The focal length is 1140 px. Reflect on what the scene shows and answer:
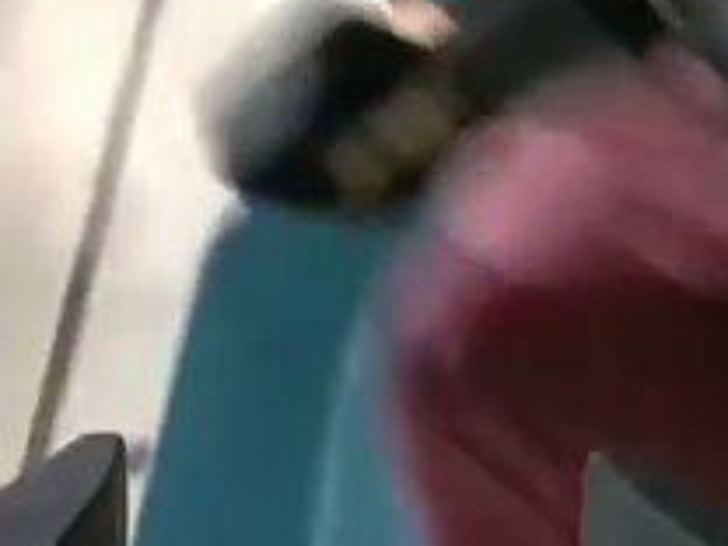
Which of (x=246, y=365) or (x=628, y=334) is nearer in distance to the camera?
(x=628, y=334)

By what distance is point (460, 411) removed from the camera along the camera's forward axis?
0.492 ft

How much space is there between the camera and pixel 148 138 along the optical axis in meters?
3.012

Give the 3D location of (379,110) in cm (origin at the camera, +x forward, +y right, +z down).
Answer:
(23.8, 0.3, -3.4)

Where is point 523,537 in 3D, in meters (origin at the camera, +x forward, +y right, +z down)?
(0.151, 0.021, 0.035)

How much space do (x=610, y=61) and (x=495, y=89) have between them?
0.93 inches

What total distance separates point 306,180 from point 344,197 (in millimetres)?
12

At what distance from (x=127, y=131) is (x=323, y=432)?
255.6 centimetres

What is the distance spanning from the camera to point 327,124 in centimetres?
23.4

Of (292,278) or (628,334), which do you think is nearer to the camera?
(628,334)

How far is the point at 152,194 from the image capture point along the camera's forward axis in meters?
2.823

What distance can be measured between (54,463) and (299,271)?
22.78 inches

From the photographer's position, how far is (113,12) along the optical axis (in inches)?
142.34

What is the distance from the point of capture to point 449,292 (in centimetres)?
14.7

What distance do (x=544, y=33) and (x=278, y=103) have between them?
0.057 metres

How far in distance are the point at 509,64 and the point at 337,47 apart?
35 mm

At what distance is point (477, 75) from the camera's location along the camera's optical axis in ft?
0.722

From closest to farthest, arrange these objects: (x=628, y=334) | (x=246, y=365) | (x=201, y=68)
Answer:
(x=628, y=334), (x=246, y=365), (x=201, y=68)

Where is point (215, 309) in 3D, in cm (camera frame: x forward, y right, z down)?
(63.8, -8.5, 2.1)

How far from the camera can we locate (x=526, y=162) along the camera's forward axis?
0.480ft

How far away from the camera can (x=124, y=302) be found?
2.593 metres

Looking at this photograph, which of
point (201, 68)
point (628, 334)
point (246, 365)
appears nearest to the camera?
point (628, 334)
